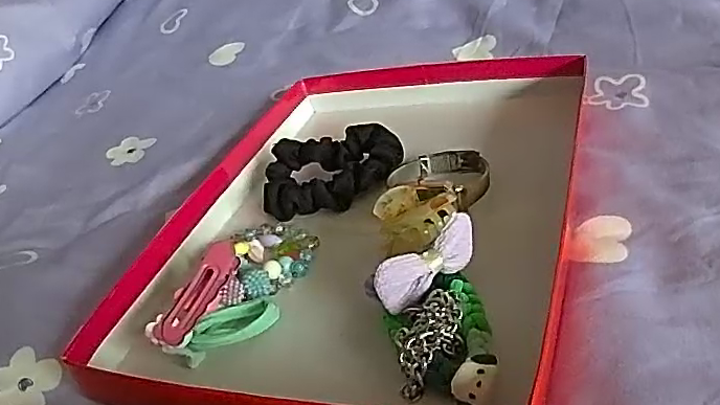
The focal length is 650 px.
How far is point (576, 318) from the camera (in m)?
0.244
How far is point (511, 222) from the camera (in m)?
0.310
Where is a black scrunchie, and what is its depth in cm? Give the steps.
Location: (358, 163)
Opposite edges: (264, 185), (403, 158)
Span in pixels = √((403 − 264)² + (185 − 158)²) = 142 px
True span ≈ 8.3 cm
Depth = focal length × true span ÷ span in pixels = 650 × 8.3 ÷ 142 = 38.0 cm
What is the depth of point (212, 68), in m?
0.582
